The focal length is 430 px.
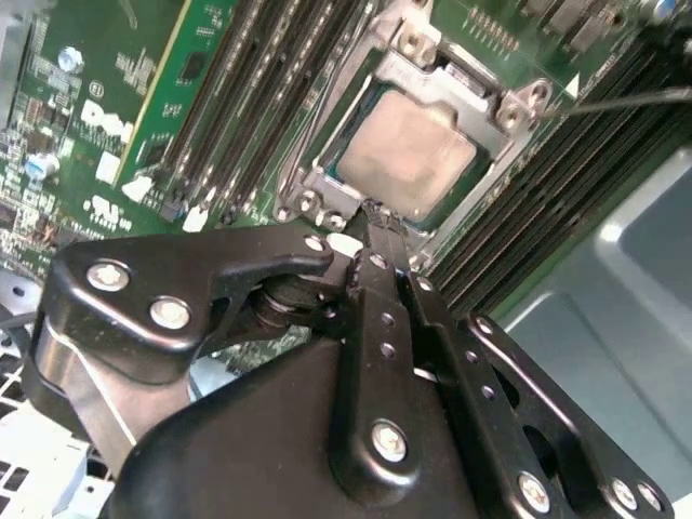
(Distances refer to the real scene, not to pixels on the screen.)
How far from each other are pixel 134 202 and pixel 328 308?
113 mm

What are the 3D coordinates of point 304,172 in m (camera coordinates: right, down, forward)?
(-0.016, -0.034, 0.170)

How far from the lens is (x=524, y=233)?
18.7 centimetres

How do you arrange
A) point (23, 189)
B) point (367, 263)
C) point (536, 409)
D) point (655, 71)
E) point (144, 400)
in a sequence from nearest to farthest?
point (144, 400), point (536, 409), point (367, 263), point (655, 71), point (23, 189)

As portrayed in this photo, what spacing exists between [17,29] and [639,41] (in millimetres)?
214

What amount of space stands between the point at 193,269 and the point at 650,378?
5.80 inches

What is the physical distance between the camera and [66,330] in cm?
6.5

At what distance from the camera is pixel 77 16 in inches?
5.69

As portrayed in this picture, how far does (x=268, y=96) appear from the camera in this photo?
156 millimetres

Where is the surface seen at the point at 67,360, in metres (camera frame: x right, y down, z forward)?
(-0.043, 0.016, 0.067)

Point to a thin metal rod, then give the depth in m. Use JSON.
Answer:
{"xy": [616, 101], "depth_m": 0.147}

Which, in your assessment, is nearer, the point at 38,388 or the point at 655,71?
the point at 38,388

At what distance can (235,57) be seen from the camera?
0.148 meters

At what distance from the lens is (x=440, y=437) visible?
3.03 inches

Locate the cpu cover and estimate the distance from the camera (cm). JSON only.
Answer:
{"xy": [308, 183], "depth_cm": 17.0}

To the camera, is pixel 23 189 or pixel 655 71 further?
pixel 23 189

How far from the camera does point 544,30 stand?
0.147m

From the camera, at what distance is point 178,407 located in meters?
0.066

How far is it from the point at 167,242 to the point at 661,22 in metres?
0.170
